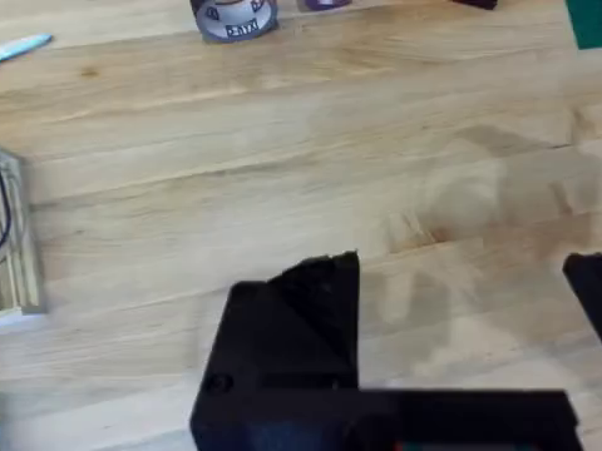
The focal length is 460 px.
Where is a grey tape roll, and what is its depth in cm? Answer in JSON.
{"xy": [232, 23], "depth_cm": 55.8}
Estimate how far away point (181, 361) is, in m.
0.499
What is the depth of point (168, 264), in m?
0.514
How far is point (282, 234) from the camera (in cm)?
53.3
